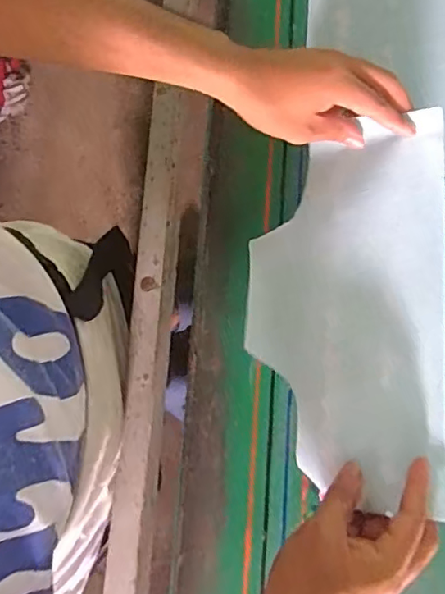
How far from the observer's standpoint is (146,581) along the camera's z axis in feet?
1.705

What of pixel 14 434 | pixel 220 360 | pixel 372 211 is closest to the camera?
pixel 14 434

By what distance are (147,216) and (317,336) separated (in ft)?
0.658

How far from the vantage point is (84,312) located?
470 millimetres

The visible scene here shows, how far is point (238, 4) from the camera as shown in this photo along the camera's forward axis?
0.527m

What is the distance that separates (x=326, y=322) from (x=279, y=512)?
0.168 metres

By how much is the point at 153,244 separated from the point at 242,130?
0.142 m

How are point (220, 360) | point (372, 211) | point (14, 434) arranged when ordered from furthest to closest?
point (220, 360), point (372, 211), point (14, 434)

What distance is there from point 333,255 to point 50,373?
0.787 feet

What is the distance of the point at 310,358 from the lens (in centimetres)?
50.7

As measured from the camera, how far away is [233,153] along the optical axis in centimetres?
53.6

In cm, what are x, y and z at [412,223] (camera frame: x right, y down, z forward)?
(16.1, -6.4, 45.2)

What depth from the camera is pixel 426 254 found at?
1.479 feet

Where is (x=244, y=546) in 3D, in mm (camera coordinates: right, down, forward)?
(22, 205, 528)

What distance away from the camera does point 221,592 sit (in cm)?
52.2

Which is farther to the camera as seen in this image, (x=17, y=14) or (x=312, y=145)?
(x=312, y=145)

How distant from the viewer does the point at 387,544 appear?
0.417 m

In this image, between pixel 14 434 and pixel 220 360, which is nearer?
pixel 14 434

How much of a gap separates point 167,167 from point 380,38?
0.828 ft

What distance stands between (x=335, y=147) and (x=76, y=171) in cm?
116.1

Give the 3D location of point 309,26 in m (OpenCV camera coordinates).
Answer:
(0.088, -0.275, 0.515)

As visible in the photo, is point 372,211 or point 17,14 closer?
point 17,14

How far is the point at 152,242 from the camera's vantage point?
54.6 centimetres
